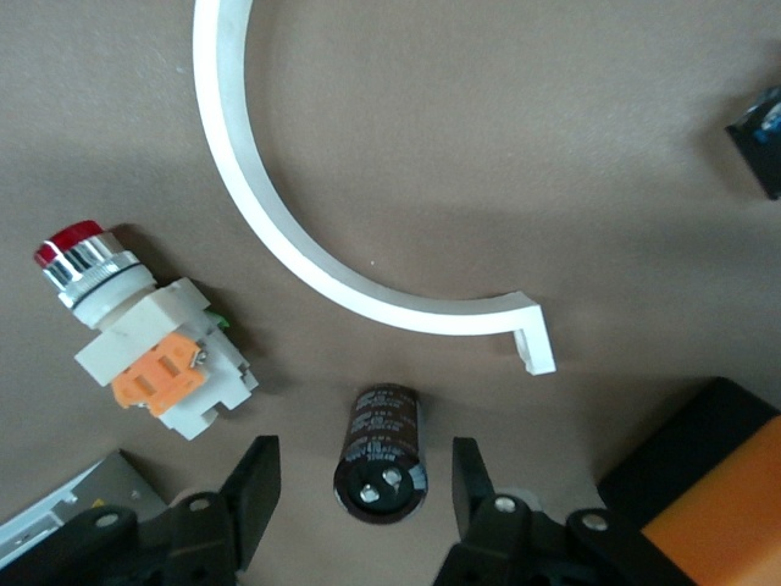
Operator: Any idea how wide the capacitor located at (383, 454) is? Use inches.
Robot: 1.0 in or so.
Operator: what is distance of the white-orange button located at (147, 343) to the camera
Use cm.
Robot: Roughly 15.4 cm from the viewpoint.
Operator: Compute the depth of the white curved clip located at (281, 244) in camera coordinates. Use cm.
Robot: That's 14.9 cm.
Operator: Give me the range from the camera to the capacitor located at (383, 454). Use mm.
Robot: Looks like 145 mm.
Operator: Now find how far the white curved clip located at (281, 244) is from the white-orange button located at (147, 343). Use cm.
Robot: Looks like 5.6 cm.
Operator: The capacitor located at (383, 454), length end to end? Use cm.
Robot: It comes to about 5.1 cm.
